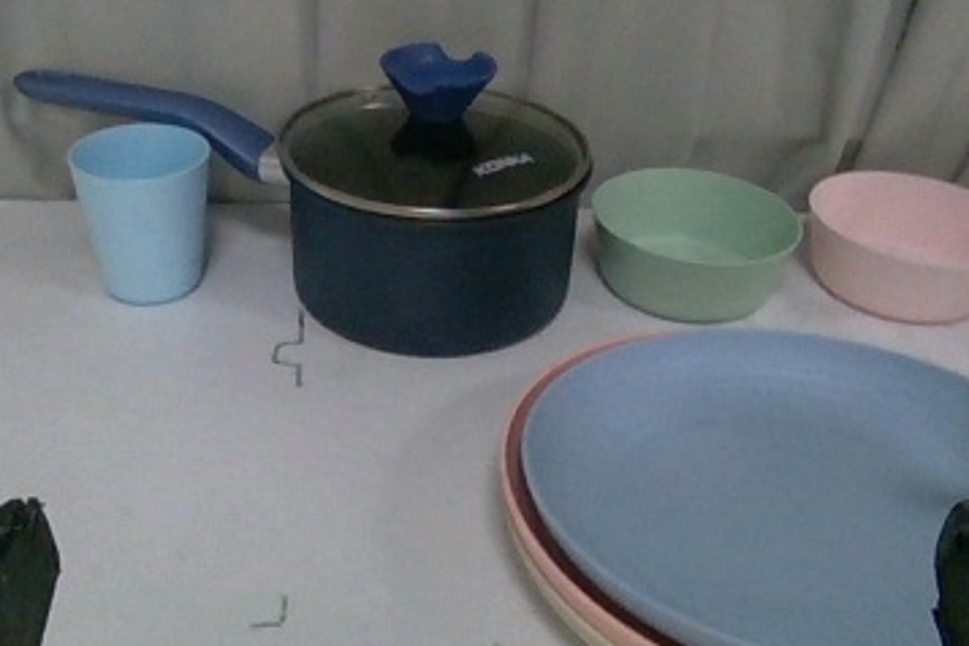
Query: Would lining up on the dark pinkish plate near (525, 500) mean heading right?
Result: yep
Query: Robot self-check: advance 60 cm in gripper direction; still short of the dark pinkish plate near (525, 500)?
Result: nope
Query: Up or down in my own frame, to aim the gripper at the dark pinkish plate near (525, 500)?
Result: down
